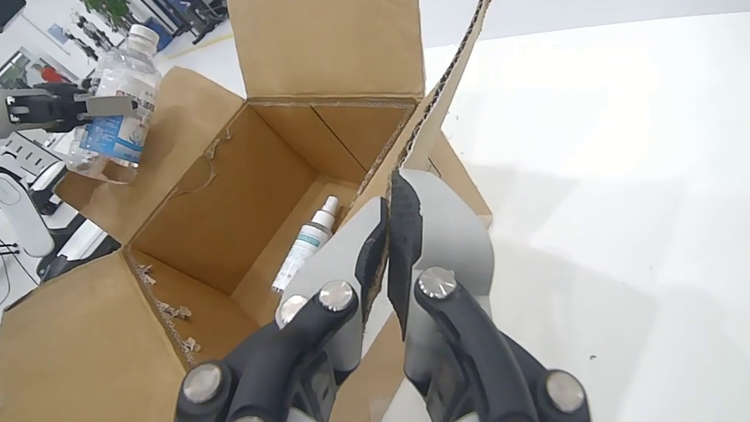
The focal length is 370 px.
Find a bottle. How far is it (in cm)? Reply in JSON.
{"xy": [312, 237], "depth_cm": 43.7}
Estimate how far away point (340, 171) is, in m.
0.49
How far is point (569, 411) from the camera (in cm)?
6.4
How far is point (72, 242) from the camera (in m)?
1.98
